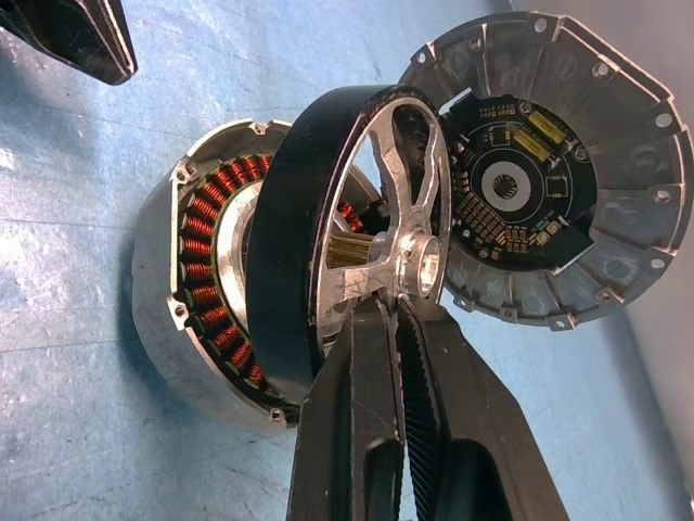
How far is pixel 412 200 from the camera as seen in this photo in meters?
0.12

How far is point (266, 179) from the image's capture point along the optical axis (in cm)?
8.8

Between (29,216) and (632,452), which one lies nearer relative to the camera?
(29,216)

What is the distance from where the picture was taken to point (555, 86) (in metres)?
0.10

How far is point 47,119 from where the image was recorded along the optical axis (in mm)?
122

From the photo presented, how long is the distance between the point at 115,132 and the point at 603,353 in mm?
442

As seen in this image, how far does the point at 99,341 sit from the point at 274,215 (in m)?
0.07

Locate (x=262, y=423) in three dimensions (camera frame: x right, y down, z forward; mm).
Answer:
(-20, 41, 108)

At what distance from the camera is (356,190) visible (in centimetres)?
15.8

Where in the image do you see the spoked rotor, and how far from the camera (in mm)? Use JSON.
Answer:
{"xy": [294, 261], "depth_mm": 79}

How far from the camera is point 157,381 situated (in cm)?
12.2

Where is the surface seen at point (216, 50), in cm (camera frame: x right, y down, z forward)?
(-5.3, -8.8, 17.8)

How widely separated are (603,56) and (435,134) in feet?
0.14

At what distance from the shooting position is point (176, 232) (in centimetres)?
10.0

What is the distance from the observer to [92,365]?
111 mm

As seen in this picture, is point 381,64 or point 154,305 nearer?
point 154,305

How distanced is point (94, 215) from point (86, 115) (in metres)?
0.03

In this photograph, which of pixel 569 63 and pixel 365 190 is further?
pixel 365 190
